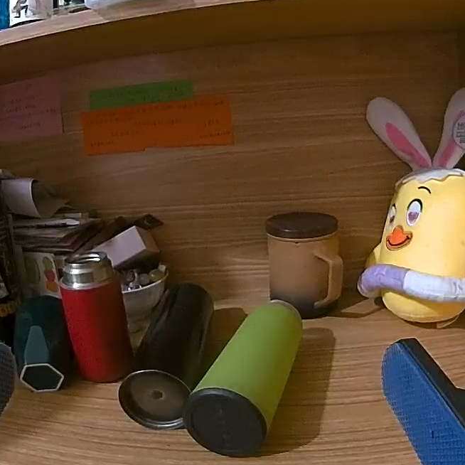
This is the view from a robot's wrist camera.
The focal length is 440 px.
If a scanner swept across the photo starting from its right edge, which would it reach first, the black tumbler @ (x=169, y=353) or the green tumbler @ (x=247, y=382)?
the green tumbler

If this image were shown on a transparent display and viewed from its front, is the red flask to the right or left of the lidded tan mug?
left

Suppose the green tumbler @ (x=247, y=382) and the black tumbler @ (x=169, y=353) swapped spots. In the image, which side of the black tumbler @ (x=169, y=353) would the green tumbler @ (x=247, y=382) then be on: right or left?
left

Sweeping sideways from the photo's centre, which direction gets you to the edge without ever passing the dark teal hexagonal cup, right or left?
right

